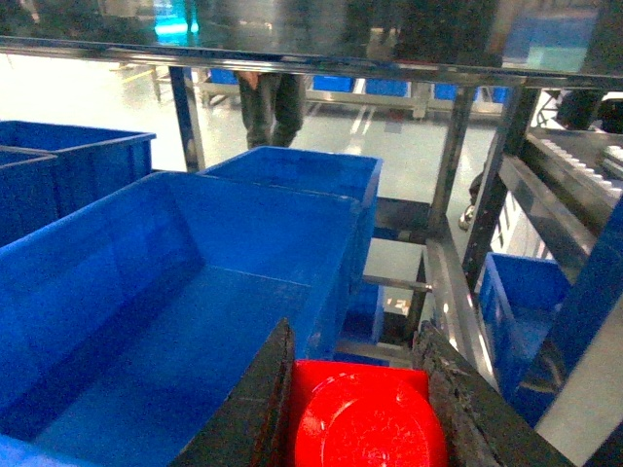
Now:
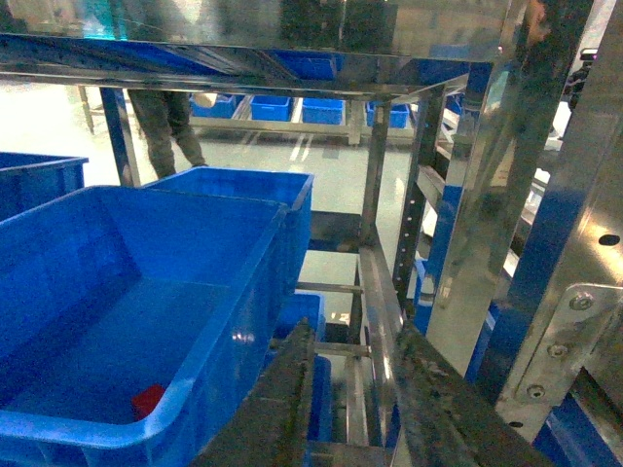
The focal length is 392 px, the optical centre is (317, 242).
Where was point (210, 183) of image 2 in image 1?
[274, 164]
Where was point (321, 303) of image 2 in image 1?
[380, 291]
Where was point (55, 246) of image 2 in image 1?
[125, 235]
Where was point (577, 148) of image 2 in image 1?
out of view
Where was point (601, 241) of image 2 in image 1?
out of view
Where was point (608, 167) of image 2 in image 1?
out of view
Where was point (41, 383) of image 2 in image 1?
[110, 376]
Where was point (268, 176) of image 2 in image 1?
[333, 159]
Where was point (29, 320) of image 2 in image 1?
[100, 308]
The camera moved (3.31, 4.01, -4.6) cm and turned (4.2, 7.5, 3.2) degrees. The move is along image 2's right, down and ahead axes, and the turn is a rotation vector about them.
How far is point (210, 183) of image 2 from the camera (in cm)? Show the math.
Match in image 1: (274, 164)
Lens distortion: small
Corrected for the turn = (274, 164) rotated by (-4.2, -7.5, -3.2) degrees = (218, 196)
Disparity in y = 196 - 183 = 13 px
Pixels from centre = 196 - 242 = -46 px
Depth = (focal length * move down - pixels from centre * move ahead) / disparity = (392 * 4.01 - (-46) * (-4.6)) / 13 = (1571.92 - 211.6) / 13 = 1360.32 / 13 = 104.6 cm
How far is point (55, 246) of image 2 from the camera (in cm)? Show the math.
Match in image 1: (125, 235)
Lens distortion: small
Corrected for the turn = (125, 235) rotated by (-4.2, -7.5, -3.2) degrees = (57, 277)
Disparity in y = 277 - 246 = 31 px
Pixels from centre = 277 - 242 = 35 px
Depth = (focal length * move down - pixels from centre * move ahead) / disparity = (392 * 4.01 - 35 * (-4.6)) / 31 = (1571.92 - (-161)) / 31 = 1732.92 / 31 = 55.9 cm
